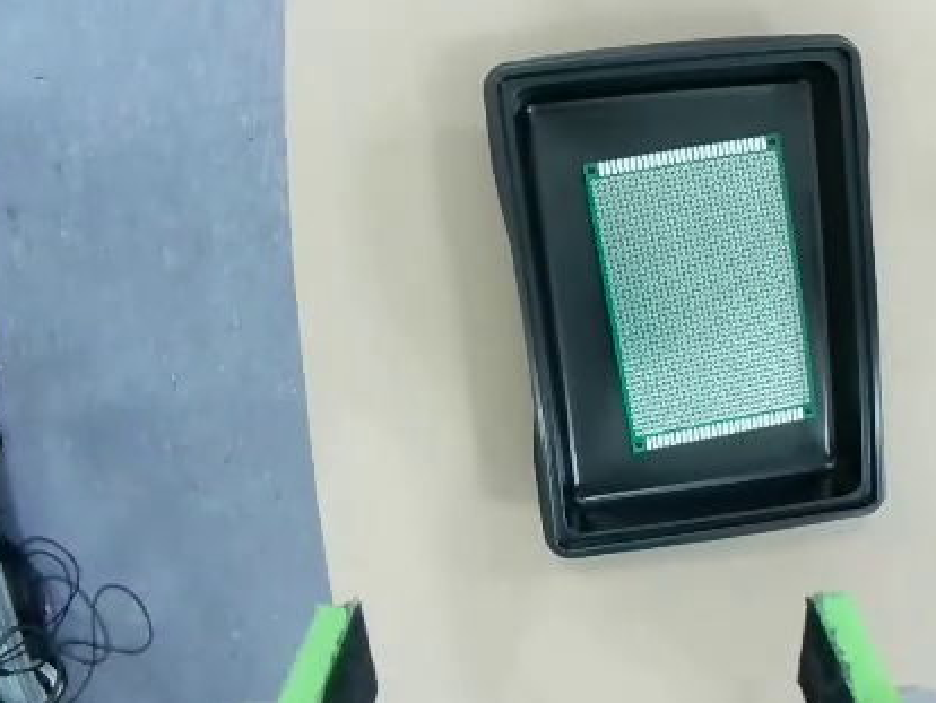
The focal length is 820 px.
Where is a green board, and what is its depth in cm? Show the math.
Location: (692, 220)
Edges: (680, 147), (729, 433)
Size in the image = sqrt((729 - 680)**2 + (433 - 147)**2) = 290 px
Actual size ~ 11.9 cm
Distance = focal length * actual size / size in the image = 820 * 11.9 / 290 = 33.6 cm
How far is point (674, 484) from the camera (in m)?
0.343
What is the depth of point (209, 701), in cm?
133.8
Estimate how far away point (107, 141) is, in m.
1.115
